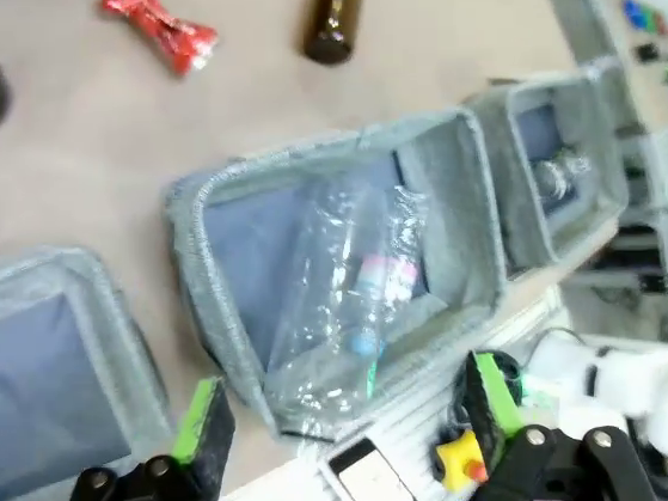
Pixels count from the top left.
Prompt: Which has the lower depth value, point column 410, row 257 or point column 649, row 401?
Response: point column 410, row 257

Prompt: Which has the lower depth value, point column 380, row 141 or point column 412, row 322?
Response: point column 380, row 141

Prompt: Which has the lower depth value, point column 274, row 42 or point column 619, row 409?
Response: point column 274, row 42

